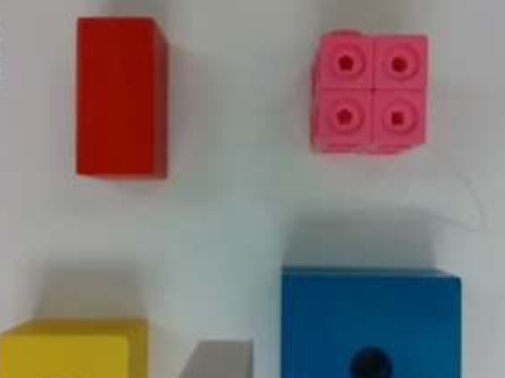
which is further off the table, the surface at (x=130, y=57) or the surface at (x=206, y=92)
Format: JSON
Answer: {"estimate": "surface at (x=130, y=57)"}
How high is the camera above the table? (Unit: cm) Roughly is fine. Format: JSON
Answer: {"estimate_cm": 24}
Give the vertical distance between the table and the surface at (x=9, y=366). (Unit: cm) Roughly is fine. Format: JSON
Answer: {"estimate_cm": 3}
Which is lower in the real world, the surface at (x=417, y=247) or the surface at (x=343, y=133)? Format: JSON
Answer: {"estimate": "surface at (x=417, y=247)"}
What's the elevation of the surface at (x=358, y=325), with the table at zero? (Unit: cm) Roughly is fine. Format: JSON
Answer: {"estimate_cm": 3}
